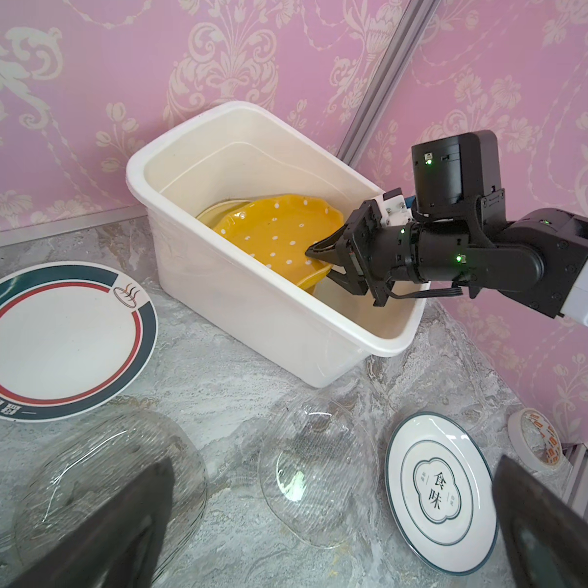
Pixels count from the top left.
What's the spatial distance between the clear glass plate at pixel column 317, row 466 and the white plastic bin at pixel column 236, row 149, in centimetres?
41.5
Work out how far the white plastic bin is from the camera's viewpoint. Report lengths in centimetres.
47.2
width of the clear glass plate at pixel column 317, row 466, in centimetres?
14.9
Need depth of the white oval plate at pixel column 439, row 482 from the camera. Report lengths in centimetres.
46.0
